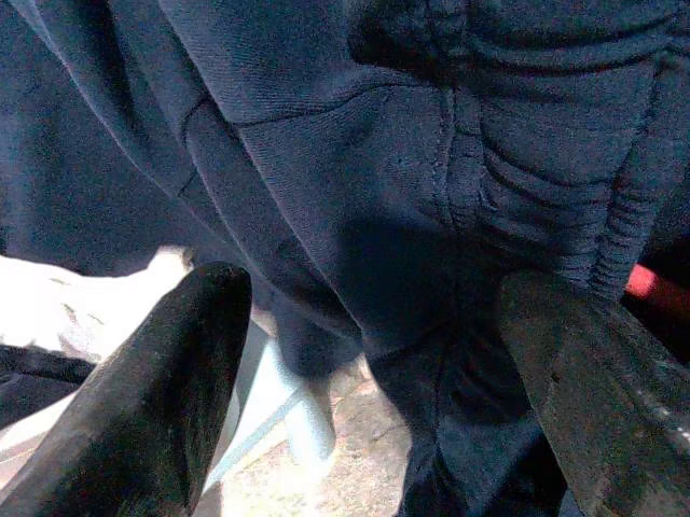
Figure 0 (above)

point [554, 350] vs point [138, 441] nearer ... Point [138, 441].
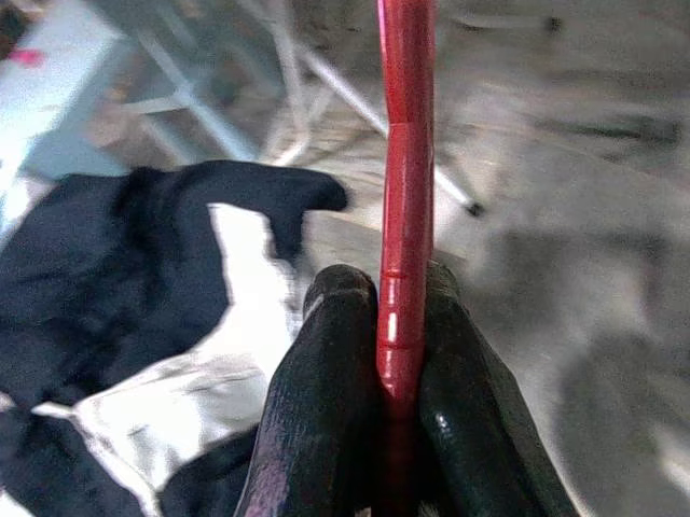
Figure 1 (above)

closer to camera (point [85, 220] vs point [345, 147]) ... Point [85, 220].
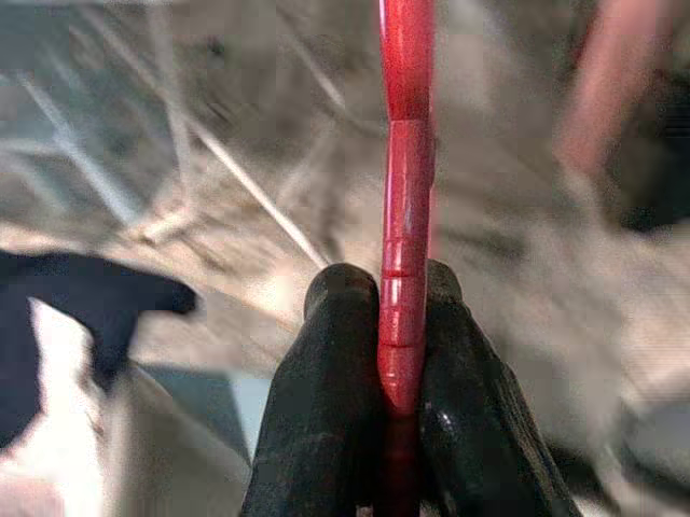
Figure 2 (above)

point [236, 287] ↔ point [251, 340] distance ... 0.14 m.
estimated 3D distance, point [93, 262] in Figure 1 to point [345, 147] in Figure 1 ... 0.86 m.
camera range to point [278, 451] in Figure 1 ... 0.05 m.
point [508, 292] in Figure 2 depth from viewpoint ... 0.86 m.
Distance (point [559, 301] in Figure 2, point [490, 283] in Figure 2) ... 0.13 m.
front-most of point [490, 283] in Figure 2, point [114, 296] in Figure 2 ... Point [114, 296] in Figure 2.
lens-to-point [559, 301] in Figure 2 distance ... 0.84 m.
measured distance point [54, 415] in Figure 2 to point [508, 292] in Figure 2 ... 0.77 m.
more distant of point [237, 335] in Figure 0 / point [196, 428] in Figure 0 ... Point [237, 335] in Figure 0.
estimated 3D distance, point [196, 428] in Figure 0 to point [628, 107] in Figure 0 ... 0.09 m.
